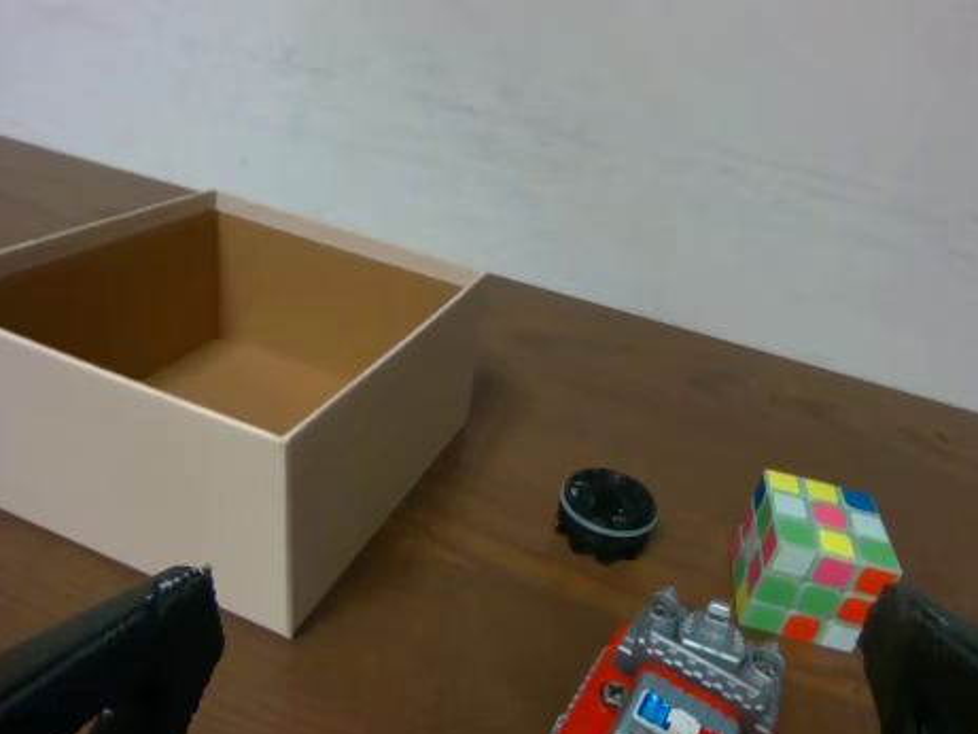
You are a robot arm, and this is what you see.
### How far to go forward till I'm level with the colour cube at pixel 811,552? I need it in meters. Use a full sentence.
The forward offset of the colour cube at pixel 811,552 from the gripper's fingertips along the gripper's pointing direction is 0.171 m.

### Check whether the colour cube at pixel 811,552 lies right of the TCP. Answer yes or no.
Yes.

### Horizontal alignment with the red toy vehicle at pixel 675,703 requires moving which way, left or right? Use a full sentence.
Relative to the end effector, the red toy vehicle at pixel 675,703 falls on the right.

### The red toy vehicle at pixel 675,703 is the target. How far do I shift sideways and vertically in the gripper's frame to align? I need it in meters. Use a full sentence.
To center the red toy vehicle at pixel 675,703 on the tool axis, the gripper moves 0.043 m to the right and 0.107 m down.

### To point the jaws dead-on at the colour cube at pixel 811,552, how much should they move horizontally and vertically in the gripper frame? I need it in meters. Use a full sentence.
The sideways and vertical offset from the gripper's axis to the colour cube at pixel 811,552 is 0.120 m to the right and 0.123 m down.

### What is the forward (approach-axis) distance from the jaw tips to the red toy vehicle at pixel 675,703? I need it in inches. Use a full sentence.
In the gripper's forward direction, the gap from the tips to the red toy vehicle at pixel 675,703 measures 3.1 in.

